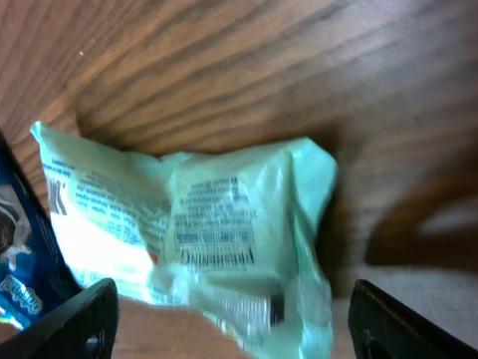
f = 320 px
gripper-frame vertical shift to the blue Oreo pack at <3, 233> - 4.2 centimeters down
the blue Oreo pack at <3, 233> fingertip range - 17.4 centimeters
